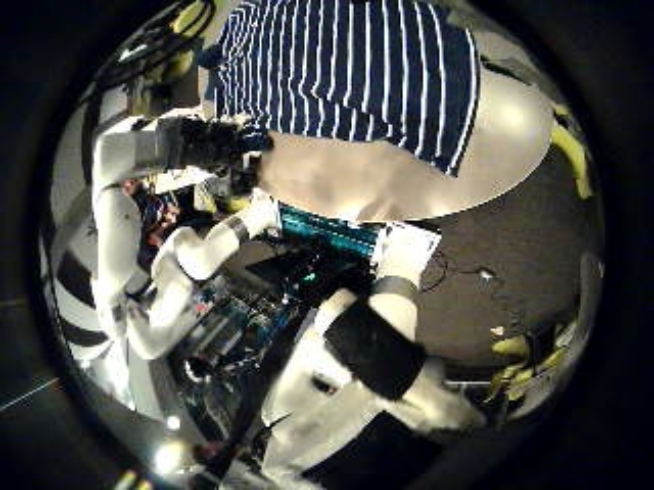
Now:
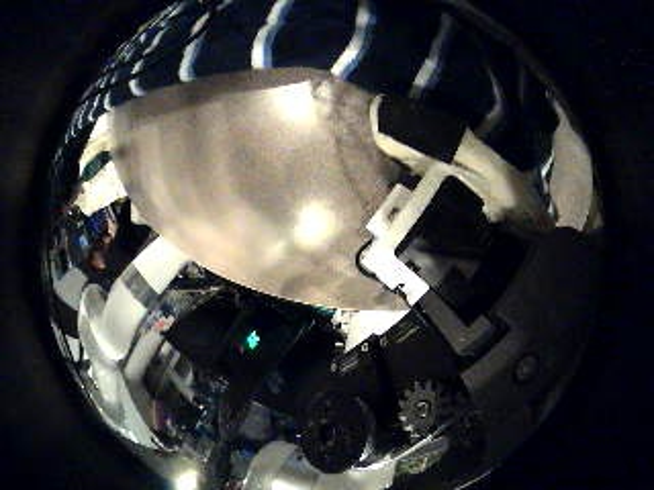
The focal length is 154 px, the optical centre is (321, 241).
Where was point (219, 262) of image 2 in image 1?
[318, 203]
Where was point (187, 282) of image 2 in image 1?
[266, 238]
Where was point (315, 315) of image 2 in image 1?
[359, 260]
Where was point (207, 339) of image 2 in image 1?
[279, 273]
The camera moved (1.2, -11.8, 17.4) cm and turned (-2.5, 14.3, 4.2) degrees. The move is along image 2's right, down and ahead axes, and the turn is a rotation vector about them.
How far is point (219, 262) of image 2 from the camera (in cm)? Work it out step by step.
In image 1: (318, 203)
Lens distortion: too large to triangulate
Depth by eye ≈ 14.6 cm
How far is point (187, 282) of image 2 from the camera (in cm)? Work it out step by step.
In image 1: (266, 238)
Lens distortion: too large to triangulate
Depth by eye ≈ 30.3 cm
